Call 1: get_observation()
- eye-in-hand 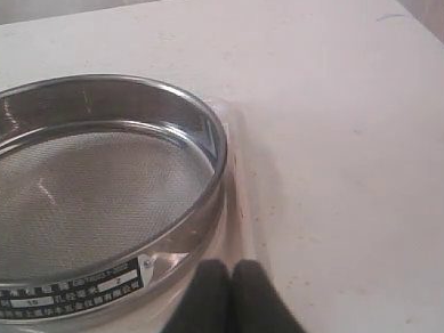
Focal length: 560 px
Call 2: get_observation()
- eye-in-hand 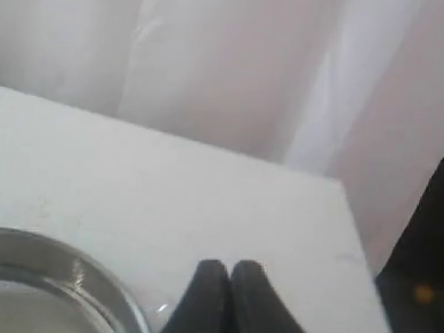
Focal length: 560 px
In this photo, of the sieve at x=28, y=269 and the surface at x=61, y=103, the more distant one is the surface at x=61, y=103.
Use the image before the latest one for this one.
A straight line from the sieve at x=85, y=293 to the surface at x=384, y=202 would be 196 mm long.
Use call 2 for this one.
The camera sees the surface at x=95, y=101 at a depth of 727 mm.
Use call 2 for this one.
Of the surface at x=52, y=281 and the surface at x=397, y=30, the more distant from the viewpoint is the surface at x=397, y=30.
